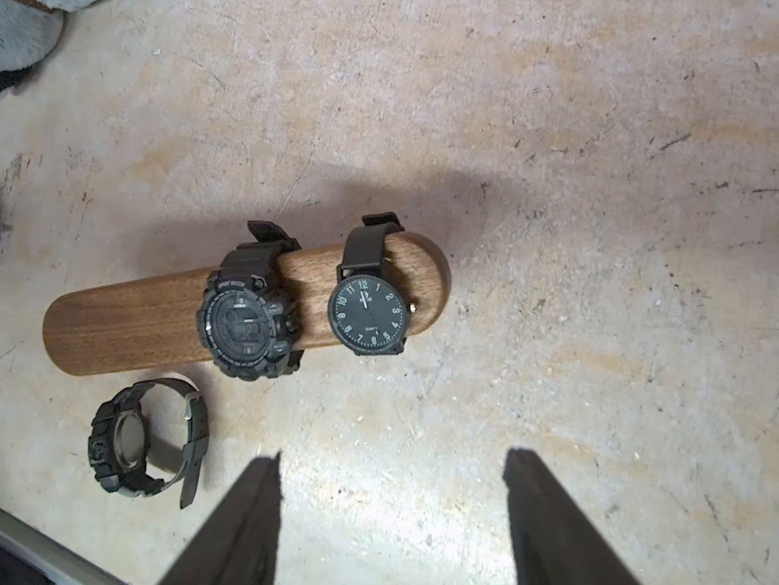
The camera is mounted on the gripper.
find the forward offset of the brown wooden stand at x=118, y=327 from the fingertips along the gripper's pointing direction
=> 15.2 cm
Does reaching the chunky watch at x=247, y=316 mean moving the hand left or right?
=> left
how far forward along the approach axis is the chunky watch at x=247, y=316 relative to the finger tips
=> 12.3 cm
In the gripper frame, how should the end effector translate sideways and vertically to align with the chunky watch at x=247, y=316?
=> left by 7.2 cm, down by 4.7 cm
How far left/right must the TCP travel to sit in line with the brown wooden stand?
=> left by 16.2 cm
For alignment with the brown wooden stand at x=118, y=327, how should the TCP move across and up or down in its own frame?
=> left by 16.2 cm, down by 7.7 cm
